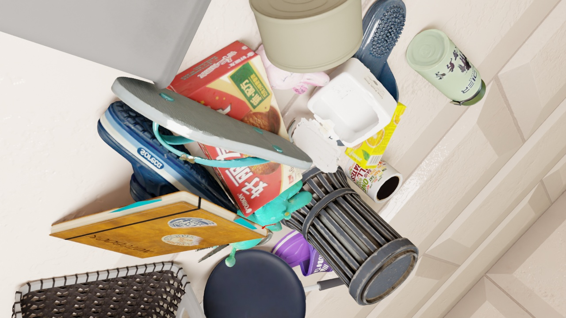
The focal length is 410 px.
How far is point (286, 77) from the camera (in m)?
0.536
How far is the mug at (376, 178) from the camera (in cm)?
83.2
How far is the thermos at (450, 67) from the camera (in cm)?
77.2
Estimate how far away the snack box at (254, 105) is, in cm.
56.9
